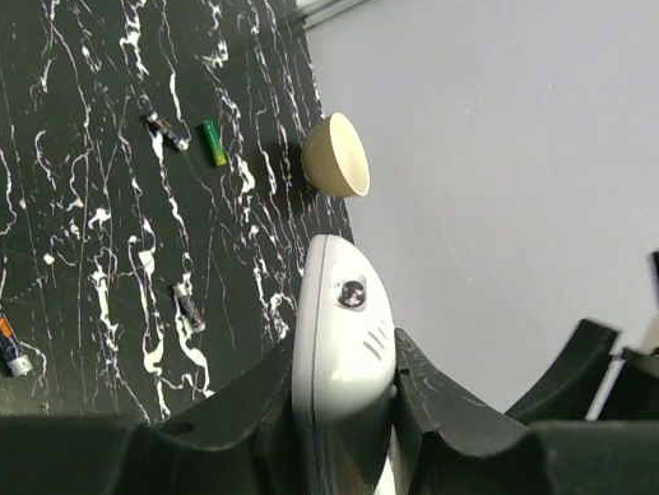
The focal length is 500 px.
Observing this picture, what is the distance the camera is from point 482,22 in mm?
769

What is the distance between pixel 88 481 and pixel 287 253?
555 millimetres

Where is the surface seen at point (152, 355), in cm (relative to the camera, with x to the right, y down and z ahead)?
(-13.1, 8.0, 37.0)

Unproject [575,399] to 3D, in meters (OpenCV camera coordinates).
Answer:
(0.127, 0.078, 0.245)

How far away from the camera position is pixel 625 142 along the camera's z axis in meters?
0.68

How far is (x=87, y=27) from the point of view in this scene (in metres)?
0.40

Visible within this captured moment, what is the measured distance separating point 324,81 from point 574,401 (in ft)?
2.45

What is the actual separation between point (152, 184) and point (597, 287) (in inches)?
23.91

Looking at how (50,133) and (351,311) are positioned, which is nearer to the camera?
(351,311)

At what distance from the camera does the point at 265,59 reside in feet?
2.19

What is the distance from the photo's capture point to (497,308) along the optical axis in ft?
2.46

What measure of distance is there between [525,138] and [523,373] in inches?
13.98

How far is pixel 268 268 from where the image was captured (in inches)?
21.25

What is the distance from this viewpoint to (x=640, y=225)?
67.1 cm

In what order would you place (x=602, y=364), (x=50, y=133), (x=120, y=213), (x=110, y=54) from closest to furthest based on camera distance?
(x=602, y=364) → (x=50, y=133) → (x=120, y=213) → (x=110, y=54)

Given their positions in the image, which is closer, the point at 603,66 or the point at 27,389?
the point at 27,389

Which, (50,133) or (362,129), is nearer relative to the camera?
(50,133)

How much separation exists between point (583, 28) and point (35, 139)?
2.345 feet

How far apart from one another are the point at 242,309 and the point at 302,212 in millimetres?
200

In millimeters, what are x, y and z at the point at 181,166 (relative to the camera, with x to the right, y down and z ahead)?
(-133, -72, 458)

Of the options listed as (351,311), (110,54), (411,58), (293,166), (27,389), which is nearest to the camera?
(351,311)

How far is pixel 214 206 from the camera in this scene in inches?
19.15

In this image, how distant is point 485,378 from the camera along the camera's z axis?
75.6 cm
